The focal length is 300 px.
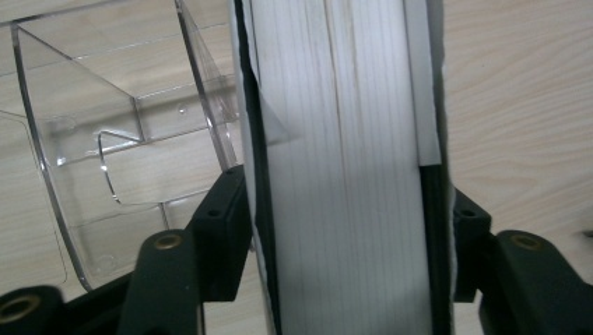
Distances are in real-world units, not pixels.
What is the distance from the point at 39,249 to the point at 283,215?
29.3 cm

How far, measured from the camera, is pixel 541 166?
11.66 inches

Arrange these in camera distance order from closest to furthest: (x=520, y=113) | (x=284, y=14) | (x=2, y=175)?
(x=284, y=14) < (x=2, y=175) < (x=520, y=113)

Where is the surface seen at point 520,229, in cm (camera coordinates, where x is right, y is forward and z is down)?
(21.8, 29.3, 6.0)

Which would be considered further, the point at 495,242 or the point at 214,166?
the point at 214,166

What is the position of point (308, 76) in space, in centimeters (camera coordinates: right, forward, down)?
(0.3, 6.9, -2.1)

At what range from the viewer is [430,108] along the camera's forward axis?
0.223 ft

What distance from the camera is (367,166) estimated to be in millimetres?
69

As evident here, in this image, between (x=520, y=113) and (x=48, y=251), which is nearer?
(x=48, y=251)

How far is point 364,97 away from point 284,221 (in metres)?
0.034

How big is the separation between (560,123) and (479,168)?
0.319 feet

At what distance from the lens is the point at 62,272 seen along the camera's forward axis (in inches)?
10.22

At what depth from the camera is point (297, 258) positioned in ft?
0.230

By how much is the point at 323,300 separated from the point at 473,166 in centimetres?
27.6

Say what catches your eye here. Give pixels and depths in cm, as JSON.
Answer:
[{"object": "white book", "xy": [343, 173], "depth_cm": 7.0}]

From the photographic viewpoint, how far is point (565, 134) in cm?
29.9

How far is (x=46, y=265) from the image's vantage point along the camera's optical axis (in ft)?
0.847

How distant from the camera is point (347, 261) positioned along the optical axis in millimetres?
70
